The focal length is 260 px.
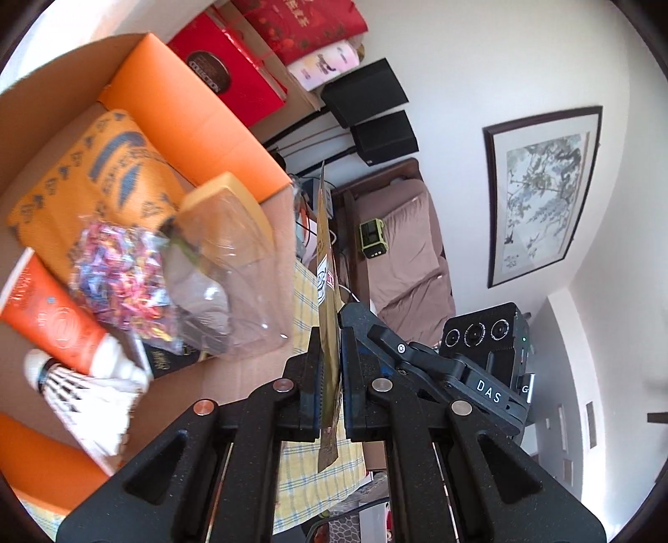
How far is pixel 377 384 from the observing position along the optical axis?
75mm

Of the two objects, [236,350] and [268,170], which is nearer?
[236,350]

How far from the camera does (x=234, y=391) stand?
17.9 cm

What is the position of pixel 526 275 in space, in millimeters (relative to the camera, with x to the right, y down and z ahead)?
(1943, 65, 2037)

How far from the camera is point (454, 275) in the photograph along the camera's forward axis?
194.8cm

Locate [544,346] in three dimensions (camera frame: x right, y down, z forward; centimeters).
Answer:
(315.4, 114.3, 272.3)

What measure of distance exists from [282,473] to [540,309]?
157.07 inches

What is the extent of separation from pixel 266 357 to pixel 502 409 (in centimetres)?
16.8

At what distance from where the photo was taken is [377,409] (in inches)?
2.70

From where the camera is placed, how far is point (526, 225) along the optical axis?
4.808 ft

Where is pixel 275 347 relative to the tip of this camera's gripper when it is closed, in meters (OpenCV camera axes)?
(-0.043, 0.026, 0.058)

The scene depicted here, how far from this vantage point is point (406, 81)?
2.564 ft

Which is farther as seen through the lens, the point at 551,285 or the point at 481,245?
the point at 551,285

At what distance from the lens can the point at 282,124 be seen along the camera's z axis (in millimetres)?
579

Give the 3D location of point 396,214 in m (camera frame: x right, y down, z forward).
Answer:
(0.276, -0.233, 1.066)

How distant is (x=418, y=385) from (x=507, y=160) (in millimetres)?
1451

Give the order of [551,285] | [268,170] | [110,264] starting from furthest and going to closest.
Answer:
[551,285]
[268,170]
[110,264]

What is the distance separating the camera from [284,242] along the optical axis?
0.793 ft

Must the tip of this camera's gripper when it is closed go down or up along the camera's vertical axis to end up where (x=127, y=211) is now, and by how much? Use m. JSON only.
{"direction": "up", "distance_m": 0.069}

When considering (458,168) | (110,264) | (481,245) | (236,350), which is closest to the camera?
(110,264)

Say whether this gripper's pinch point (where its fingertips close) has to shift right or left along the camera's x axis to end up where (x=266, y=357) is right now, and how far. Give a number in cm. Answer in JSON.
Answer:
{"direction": "left", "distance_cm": 5.0}

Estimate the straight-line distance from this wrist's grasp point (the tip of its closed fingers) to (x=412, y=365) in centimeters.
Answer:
4.9

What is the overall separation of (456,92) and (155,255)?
1.180 m

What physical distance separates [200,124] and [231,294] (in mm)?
163

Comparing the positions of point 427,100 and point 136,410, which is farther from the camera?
point 427,100

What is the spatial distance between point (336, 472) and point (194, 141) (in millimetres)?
479

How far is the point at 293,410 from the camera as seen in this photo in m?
0.070
